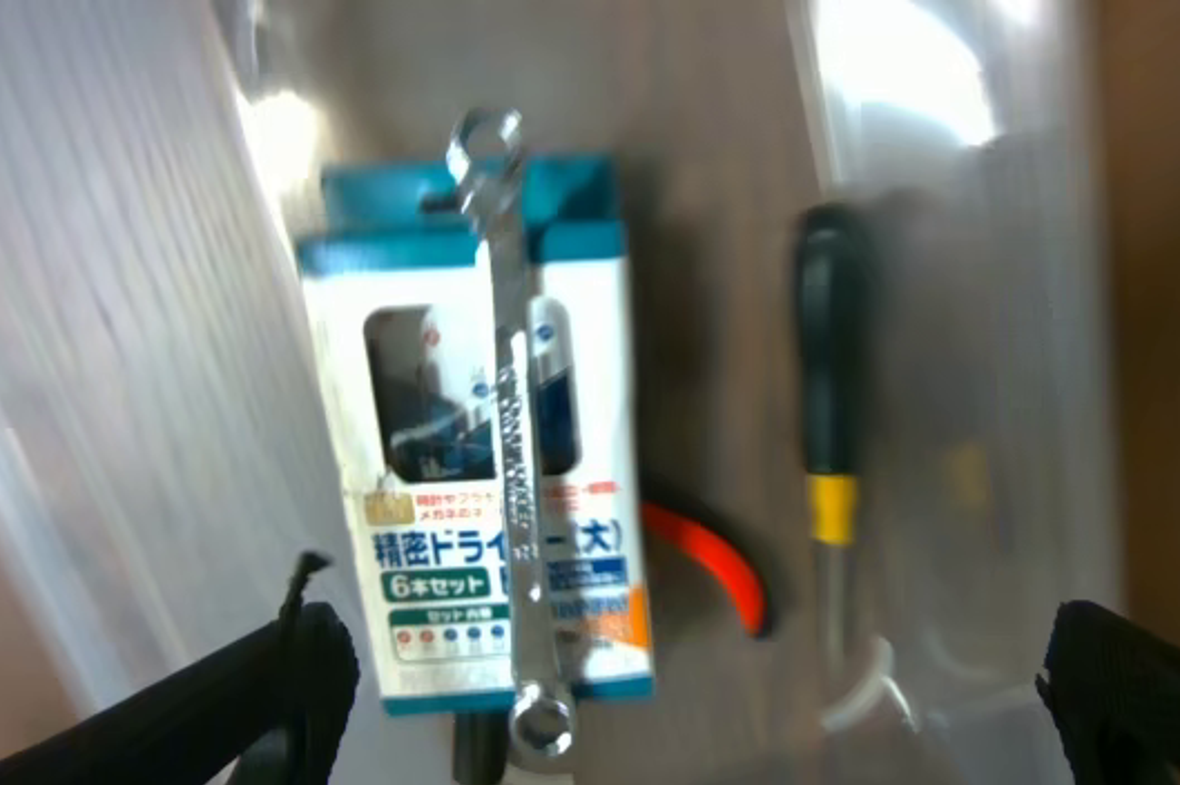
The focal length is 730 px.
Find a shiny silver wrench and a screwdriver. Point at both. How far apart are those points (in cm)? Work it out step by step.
Shiny silver wrench: pixel (545, 710), depth ≈ 19.8 cm
Screwdriver: pixel (830, 246), depth ≈ 20.9 cm
Gap in the image plane ≈ 15.3 cm
Depth gap = 20.9 - 19.8 = 1.1 cm
Straight-line distance = √(gap in the image plane² + depth gap²) = √(15.3² + 1.1²) = 15.3 cm
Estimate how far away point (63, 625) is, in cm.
22.7
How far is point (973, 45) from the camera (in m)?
0.208
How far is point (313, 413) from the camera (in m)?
0.218
